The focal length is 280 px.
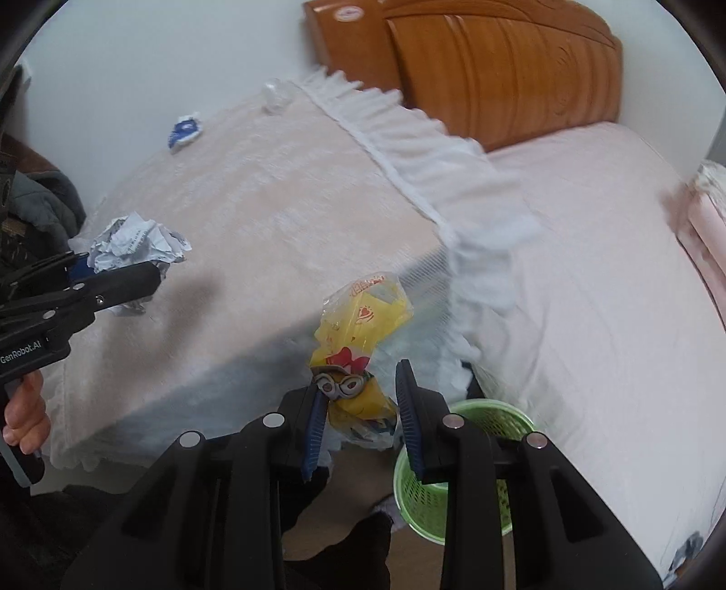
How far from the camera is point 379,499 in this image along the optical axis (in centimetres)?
78.6

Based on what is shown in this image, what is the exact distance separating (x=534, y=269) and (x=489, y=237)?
39.9cm

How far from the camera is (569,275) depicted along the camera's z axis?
0.49 metres

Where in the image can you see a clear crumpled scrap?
[277,93]

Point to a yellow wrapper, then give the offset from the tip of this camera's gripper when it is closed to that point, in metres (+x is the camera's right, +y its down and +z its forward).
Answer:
(359, 345), offset (-0.002, -0.020, -0.033)

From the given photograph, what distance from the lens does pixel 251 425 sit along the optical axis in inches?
2.82

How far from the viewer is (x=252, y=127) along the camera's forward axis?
0.38 m

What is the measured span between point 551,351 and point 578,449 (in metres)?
0.20

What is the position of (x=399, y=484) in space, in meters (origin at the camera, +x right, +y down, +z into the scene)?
(0.058, 0.288, 0.363)

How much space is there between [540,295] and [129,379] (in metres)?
0.67

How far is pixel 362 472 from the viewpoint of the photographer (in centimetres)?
83.2

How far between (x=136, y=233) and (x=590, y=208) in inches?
35.52

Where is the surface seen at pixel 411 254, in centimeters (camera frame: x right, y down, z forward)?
(3.7, -3.3, 20.7)

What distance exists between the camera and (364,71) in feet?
1.39

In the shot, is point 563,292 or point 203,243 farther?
point 563,292

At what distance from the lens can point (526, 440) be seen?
0.06 metres

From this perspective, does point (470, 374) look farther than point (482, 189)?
Yes

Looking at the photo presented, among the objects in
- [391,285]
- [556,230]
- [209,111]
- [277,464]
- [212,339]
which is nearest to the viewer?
[277,464]

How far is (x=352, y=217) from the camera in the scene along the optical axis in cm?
23.5
